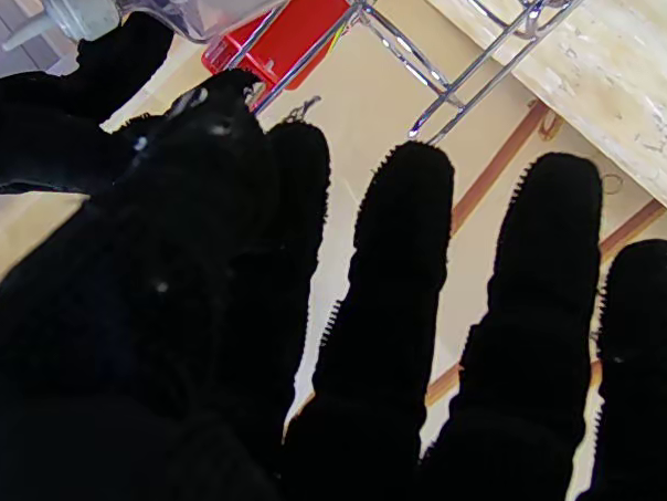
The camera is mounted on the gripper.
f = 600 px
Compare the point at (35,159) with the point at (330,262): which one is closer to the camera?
The point at (35,159)
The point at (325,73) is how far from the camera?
0.488 metres
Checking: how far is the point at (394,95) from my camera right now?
0.472 metres
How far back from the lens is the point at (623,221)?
0.414 metres
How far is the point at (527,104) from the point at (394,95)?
0.098 metres
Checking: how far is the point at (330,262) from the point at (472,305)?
0.108 metres
